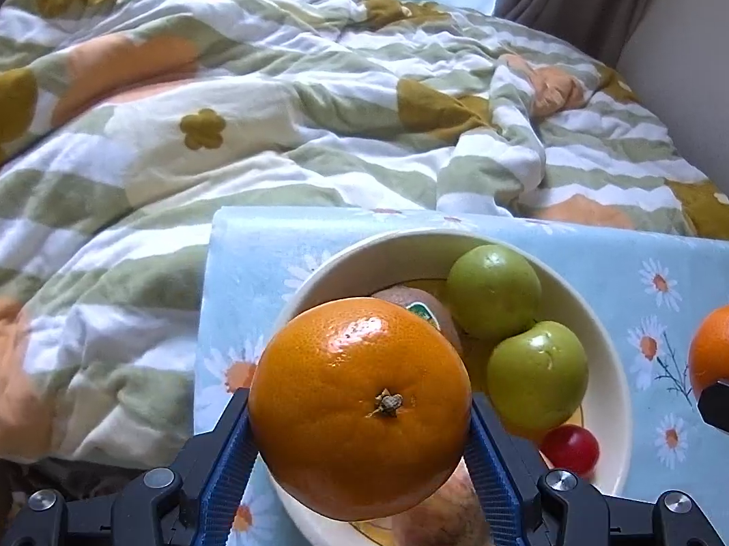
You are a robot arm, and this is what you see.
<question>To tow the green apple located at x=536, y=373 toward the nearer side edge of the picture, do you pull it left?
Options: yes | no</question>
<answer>no</answer>
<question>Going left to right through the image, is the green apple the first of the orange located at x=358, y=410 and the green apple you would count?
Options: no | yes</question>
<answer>no</answer>
